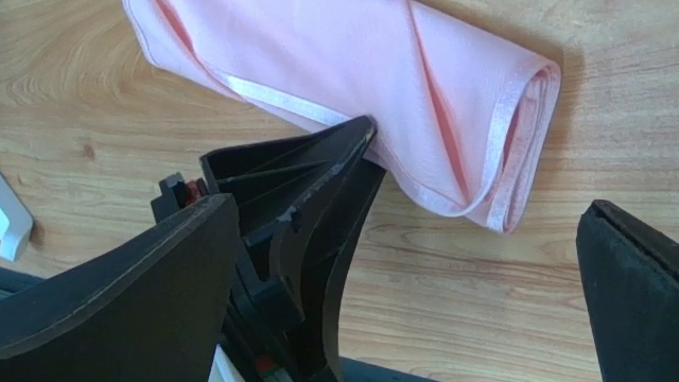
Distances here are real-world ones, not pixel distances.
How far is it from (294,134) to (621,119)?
0.610 ft

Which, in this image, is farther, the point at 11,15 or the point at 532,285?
the point at 11,15

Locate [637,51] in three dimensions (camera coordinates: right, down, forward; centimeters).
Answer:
(11.4, -5.3, 24.8)

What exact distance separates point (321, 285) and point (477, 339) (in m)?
0.091

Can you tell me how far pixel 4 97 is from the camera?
2.049ft

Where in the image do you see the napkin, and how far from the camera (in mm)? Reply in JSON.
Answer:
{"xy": [326, 50], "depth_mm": 338}

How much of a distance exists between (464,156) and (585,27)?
76mm

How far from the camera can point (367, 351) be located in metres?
0.385

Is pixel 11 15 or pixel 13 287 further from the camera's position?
pixel 13 287

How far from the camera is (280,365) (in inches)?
9.87

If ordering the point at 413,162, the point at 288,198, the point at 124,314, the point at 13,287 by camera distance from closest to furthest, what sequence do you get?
the point at 124,314 < the point at 288,198 < the point at 413,162 < the point at 13,287

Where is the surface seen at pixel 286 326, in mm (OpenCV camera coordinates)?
(-17, 46, 244)

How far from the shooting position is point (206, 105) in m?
0.434

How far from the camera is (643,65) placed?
9.74 inches

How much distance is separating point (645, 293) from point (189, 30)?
0.338m

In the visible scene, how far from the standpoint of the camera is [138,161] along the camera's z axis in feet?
1.641

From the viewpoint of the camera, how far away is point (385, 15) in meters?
0.311

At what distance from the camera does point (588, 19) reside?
0.257 metres
